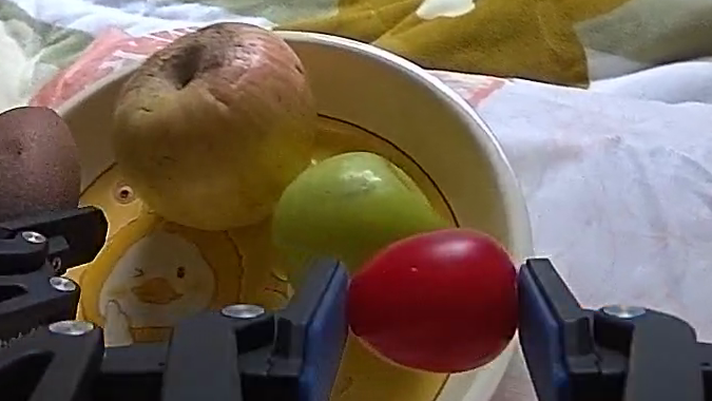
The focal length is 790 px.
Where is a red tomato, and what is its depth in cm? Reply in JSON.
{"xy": [434, 300], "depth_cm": 13.3}
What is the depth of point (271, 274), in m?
0.26
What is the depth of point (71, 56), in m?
0.65
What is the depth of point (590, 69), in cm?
57.9
